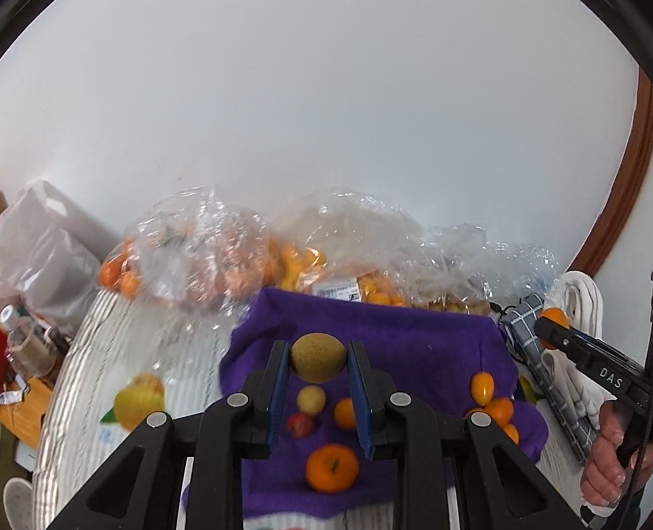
The z-distance from the camera to the spot at (470, 141) is 31.4 cm.
Looking at the kiwi at (318, 356) and the spot at (312, 53), the camera sits closer to the kiwi at (318, 356).
Of the purple towel at (409, 349) and the spot at (446, 429), the one farther from the camera is the purple towel at (409, 349).
The distance from the camera to the spot at (279, 246) is 31.6 cm.
From the viewpoint of this photo, the spot at (535, 171) is 33.7 cm away.
Looking through the camera, the spot at (299, 203) is about 33.8 cm away.
The z-distance from the camera to the spot at (187, 120) is 27.6 cm.
